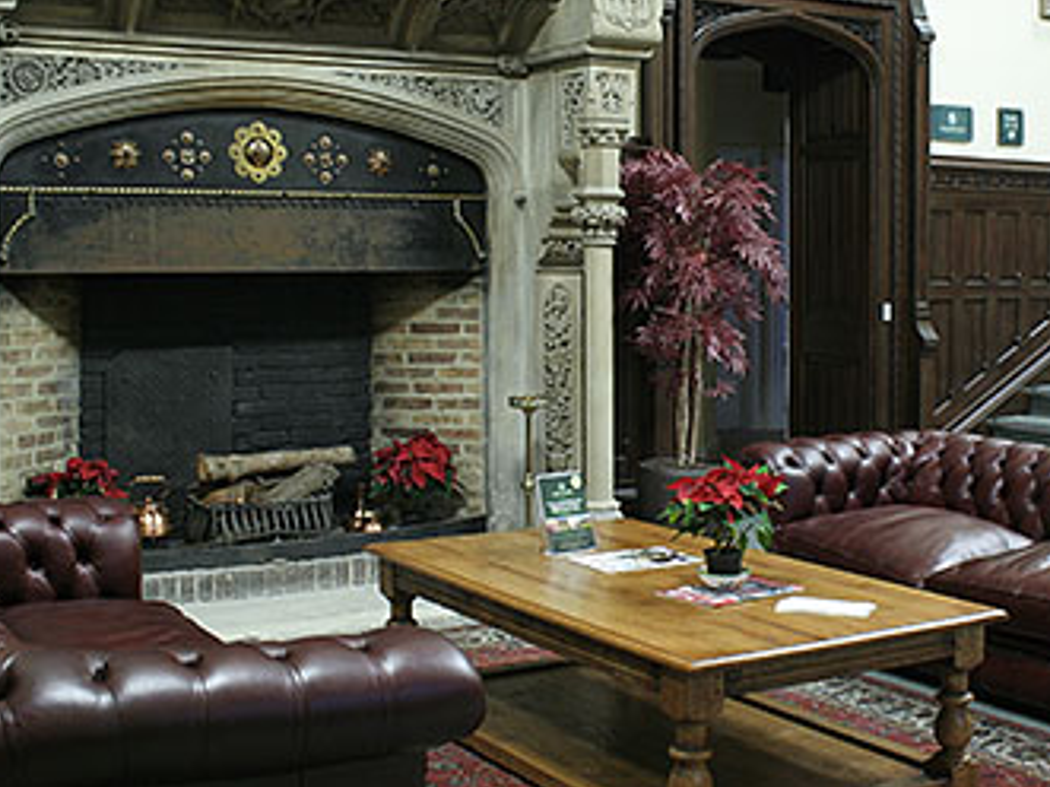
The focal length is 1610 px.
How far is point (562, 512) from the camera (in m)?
4.926
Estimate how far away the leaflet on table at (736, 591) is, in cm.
430.5
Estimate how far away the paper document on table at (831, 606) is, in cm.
413.3
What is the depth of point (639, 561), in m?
4.773
